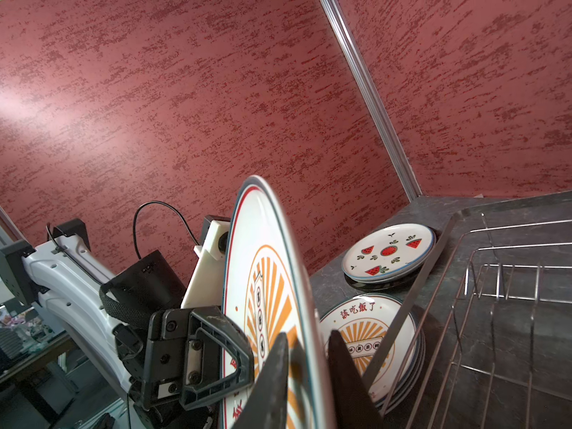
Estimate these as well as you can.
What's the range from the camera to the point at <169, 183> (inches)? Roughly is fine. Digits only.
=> 27
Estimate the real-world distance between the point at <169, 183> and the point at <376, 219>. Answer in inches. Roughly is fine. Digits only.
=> 26
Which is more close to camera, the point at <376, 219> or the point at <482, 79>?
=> point at <482, 79>
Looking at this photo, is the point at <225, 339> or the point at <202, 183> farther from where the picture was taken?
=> point at <202, 183>
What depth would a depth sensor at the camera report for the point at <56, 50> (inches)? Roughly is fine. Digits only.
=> 25
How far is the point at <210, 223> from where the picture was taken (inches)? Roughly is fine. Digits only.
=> 9
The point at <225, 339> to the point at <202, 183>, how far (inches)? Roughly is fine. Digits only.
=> 23
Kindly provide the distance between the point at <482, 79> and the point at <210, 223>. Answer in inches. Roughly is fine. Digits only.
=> 23
